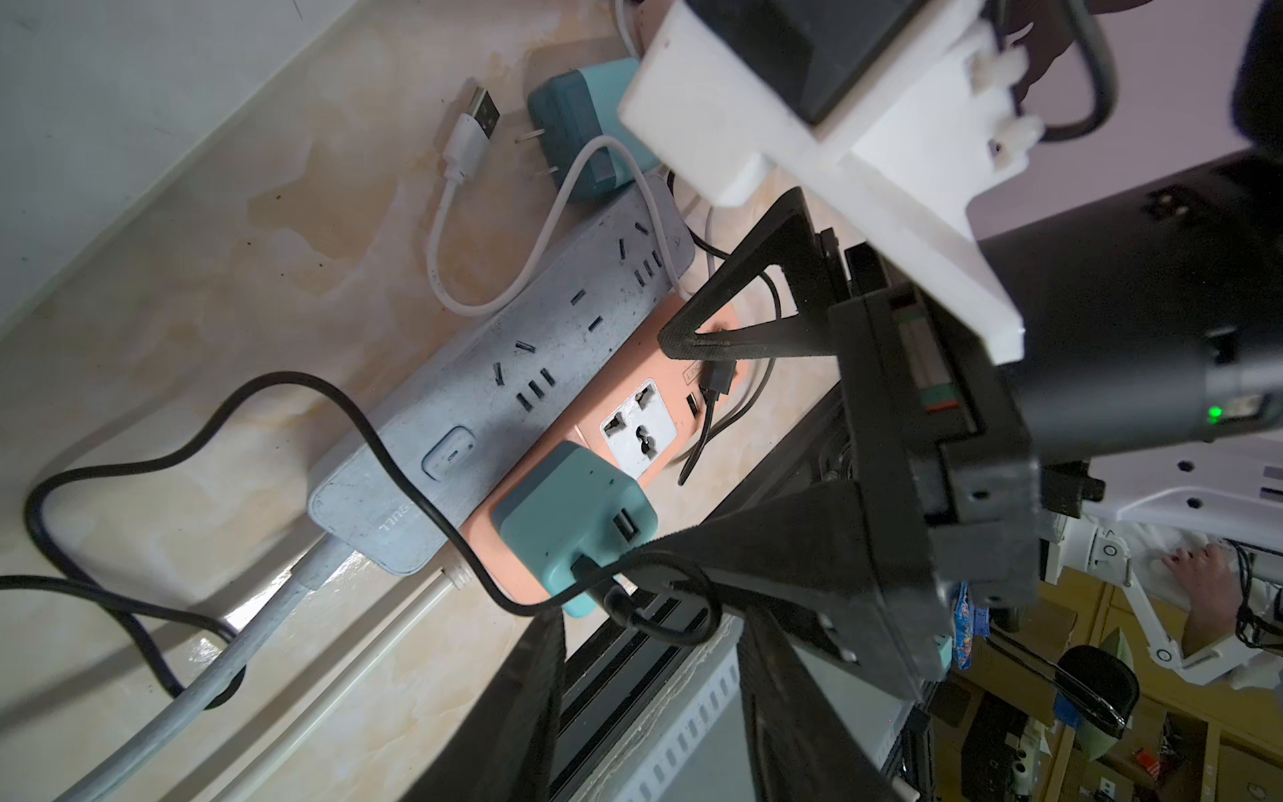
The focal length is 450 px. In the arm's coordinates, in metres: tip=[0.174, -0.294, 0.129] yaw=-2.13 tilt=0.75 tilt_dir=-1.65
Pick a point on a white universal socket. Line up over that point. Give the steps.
White universal socket: at (638, 426)
Spot straight below the gripper: (511, 527)
Offset right in the image ~ 0.068 m
Offset up in the image ~ 0.019 m
Image right, in the arm's axes = (cos(yaw), sin(yaw)) = (cos(-2.13), sin(-2.13)) = (-0.531, -0.848)
Image up, in the arm's axes = (-sin(yaw), cos(yaw)) = (0.848, -0.531)
Move = offset right * image right + offset up * image up = 0.068 * (-0.531, -0.848) + 0.019 * (0.848, -0.531) = (-0.020, -0.068) m
New position = tip + move = (0.174, -0.294) + (-0.020, -0.068) = (0.154, -0.362) m
Distance to move = sqrt((-0.020)**2 + (-0.068)**2) = 0.071 m
Lined up before the move (within 0.02 m)? 0.071 >= 0.02, so no
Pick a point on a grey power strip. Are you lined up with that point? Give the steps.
Grey power strip: at (528, 347)
Spot straight below the gripper: (511, 527)
Offset right in the image ~ 0.018 m
Offset up in the image ~ 0.054 m
Image right, in the arm's axes = (cos(yaw), sin(yaw)) = (cos(-2.13), sin(-2.13)) = (-0.531, -0.848)
Image up, in the arm's axes = (-sin(yaw), cos(yaw)) = (0.848, -0.531)
Move = offset right * image right + offset up * image up = 0.018 * (-0.531, -0.848) + 0.054 * (0.848, -0.531) = (0.036, -0.044) m
New position = tip + move = (0.174, -0.294) + (0.036, -0.044) = (0.210, -0.338) m
Distance to move = sqrt(0.036**2 + (-0.044)**2) = 0.057 m
Lined up (within 0.02 m)? 0.057 >= 0.02, so no
